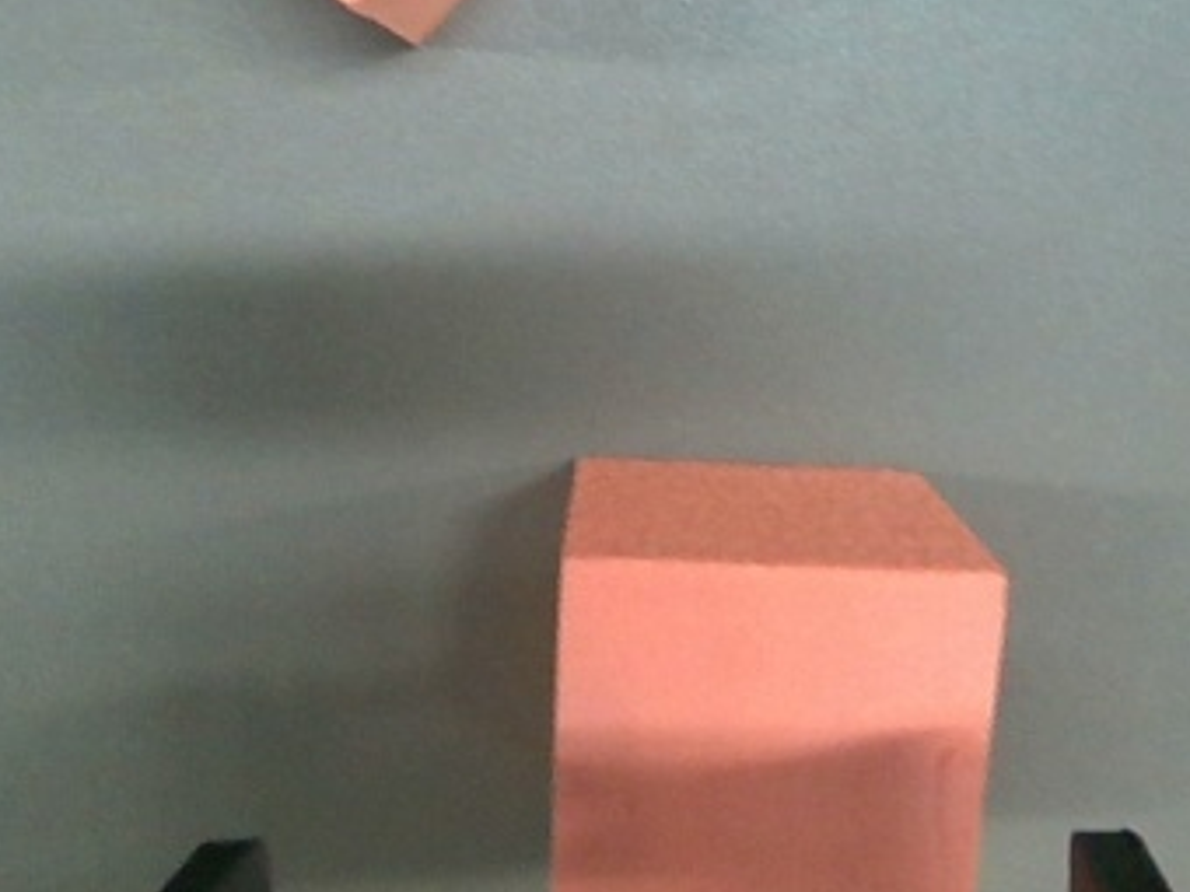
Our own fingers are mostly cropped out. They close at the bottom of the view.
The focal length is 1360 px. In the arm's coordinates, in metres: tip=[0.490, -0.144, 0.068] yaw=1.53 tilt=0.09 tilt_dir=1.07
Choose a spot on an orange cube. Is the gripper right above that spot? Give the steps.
Orange cube: pixel (778, 729)
Where the gripper would land: (669, 791)
Gap right in the picture ≈ 0.015 m
Gap up in the picture ≈ 0.009 m
Picture right, in the arm's axes = (cos(yaw), sin(yaw)) = (cos(1.53), sin(1.53)) = (0.041, 0.999)
Picture up, in the arm's axes = (-sin(yaw), cos(yaw)) = (-0.999, 0.041)
Move = gap right × picture right + gap up × picture up = 0.015 × (0.041, 0.999) + 0.009 × (-0.999, 0.041) = (-0.008, 0.015) m
Target = tip + move = (0.490, -0.144) + (-0.008, 0.015) = (0.482, -0.129) m
Distance to move = √((-0.008)² + 0.015²) = 0.017 m
Lined up (within 0.02 m)? 0.017 < 0.02, so yes
